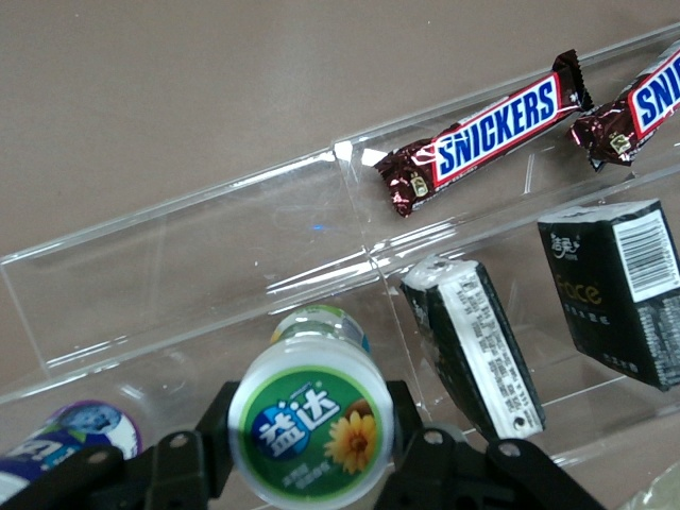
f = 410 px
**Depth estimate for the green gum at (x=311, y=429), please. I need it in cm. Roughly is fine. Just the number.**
13

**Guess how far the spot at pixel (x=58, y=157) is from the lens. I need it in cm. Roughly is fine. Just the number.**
29

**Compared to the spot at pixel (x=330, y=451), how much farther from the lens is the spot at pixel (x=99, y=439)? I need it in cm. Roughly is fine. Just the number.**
6

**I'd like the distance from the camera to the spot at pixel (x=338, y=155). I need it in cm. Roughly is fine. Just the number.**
29

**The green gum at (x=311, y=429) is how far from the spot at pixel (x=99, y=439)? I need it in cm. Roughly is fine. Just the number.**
12

